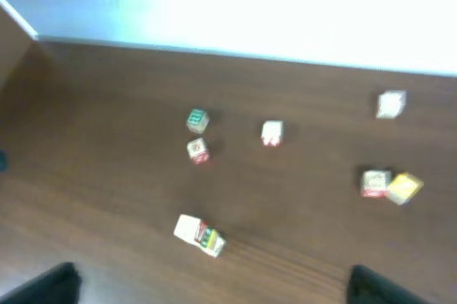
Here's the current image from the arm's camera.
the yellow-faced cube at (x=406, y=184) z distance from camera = 44.9 cm
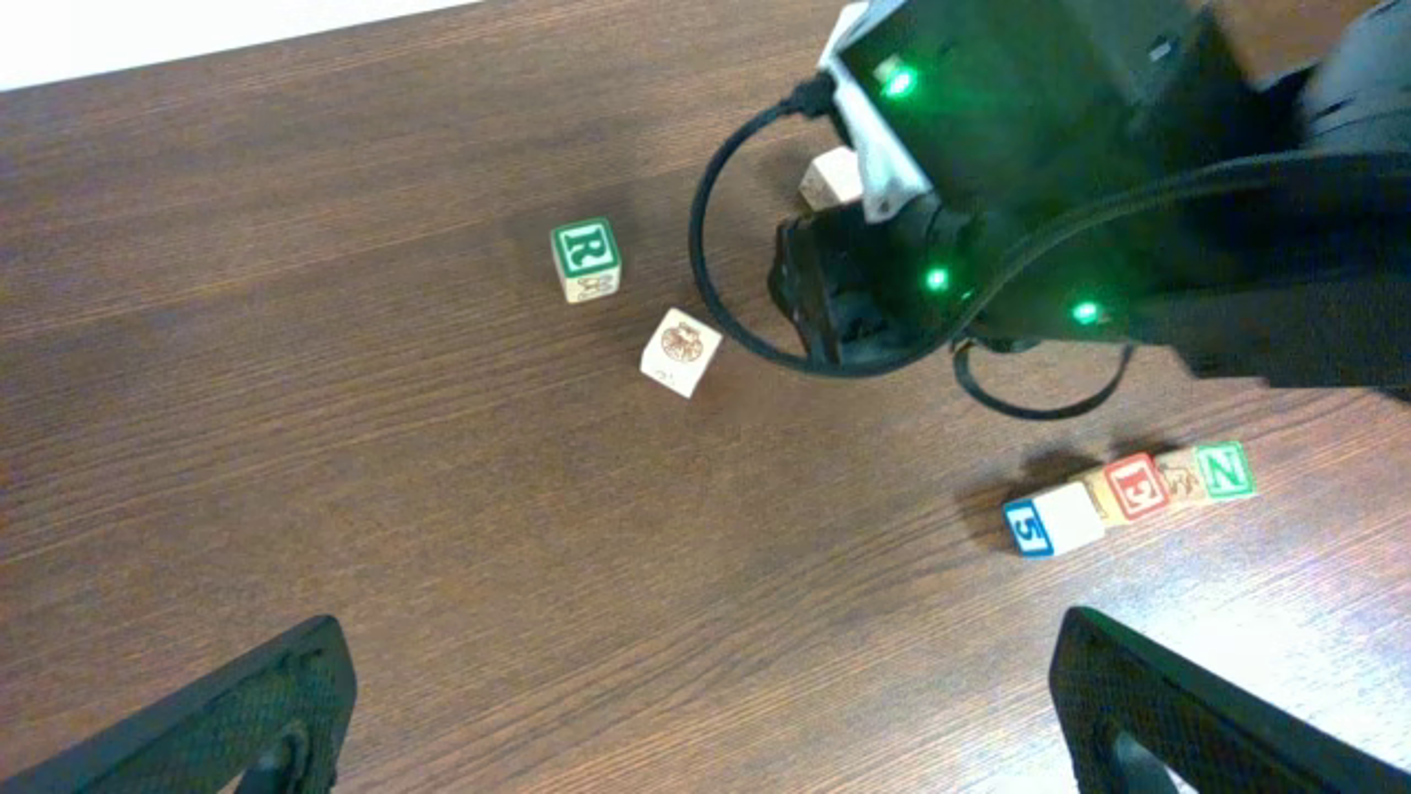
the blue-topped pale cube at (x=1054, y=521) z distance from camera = 35.8 cm
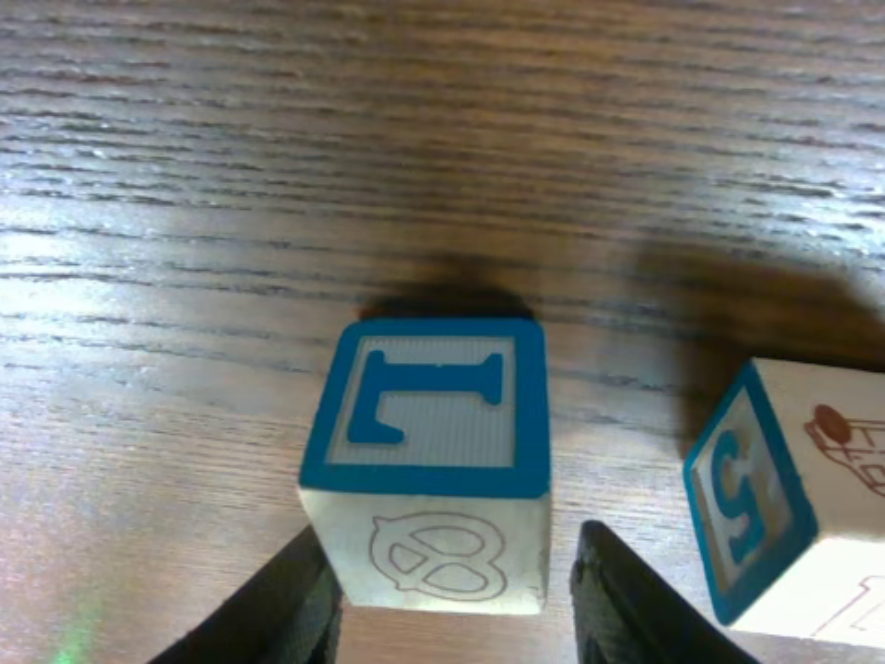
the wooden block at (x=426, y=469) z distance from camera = 7.2 cm
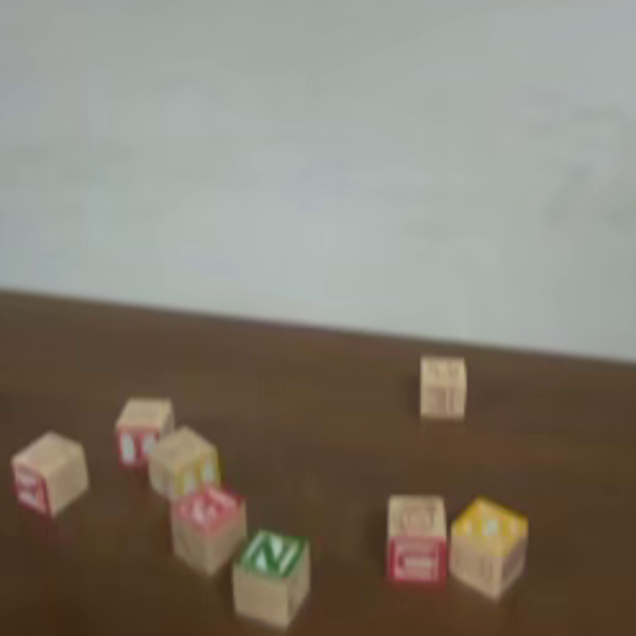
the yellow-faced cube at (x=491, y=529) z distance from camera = 43.4 cm
